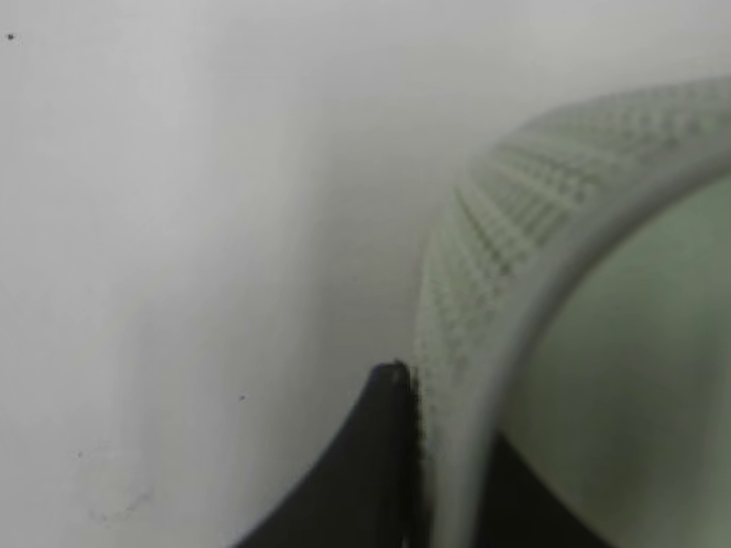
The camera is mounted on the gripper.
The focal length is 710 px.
Please identify which of pixel [46, 17] and pixel [331, 355] is nearest the camera.
(A) pixel [331, 355] (B) pixel [46, 17]
B
Quick one: depth of pixel [353, 272]?
(A) 0.213 meters (B) 0.650 meters (C) 0.372 meters
A
What's the depth of pixel [397, 145] in this frame?
(A) 0.397 meters (B) 0.206 meters (C) 0.765 meters (D) 1.476 meters
B
Could you estimate how far pixel [160, 32] is from the camera?
(A) 0.191 meters (B) 0.134 meters
A
From the camera, how far is pixel [177, 75]?
(A) 0.194 meters (B) 1.952 meters (C) 0.419 meters (D) 0.904 meters
A
